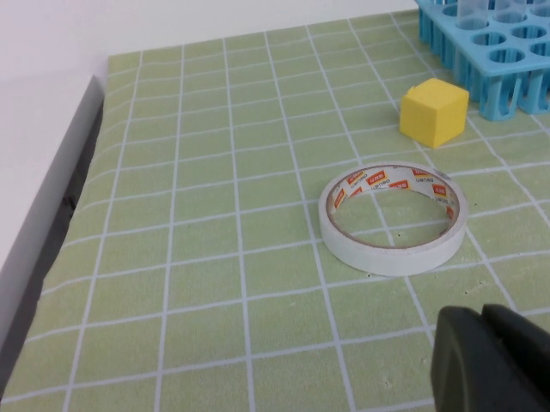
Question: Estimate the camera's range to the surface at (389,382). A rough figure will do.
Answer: 27 cm.

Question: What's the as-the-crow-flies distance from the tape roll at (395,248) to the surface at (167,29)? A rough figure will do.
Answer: 47 cm.

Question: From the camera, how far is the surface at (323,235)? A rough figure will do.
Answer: 35 cm.

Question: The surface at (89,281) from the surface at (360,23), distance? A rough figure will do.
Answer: 46 cm.

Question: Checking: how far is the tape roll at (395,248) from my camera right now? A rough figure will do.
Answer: 32 cm.

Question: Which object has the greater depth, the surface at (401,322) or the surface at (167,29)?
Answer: The surface at (167,29).

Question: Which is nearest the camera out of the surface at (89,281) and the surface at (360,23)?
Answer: The surface at (89,281).

